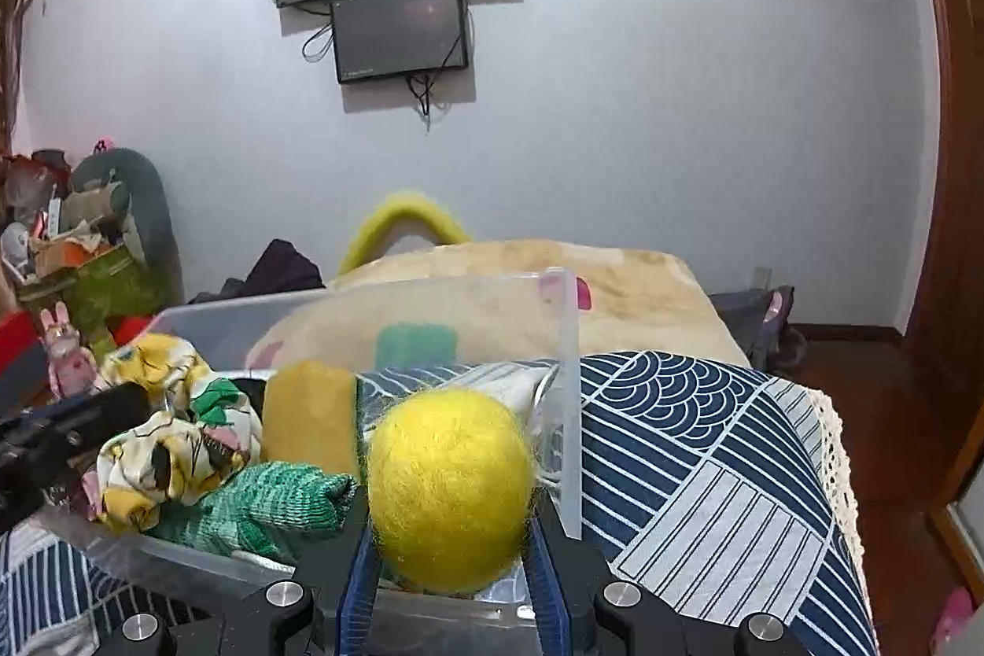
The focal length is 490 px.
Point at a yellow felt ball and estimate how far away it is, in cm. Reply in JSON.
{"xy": [450, 466], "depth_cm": 9.7}
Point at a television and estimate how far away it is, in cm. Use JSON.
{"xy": [406, 28], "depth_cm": 111.9}
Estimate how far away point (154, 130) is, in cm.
135.8
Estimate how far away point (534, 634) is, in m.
0.112
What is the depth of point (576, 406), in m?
0.147
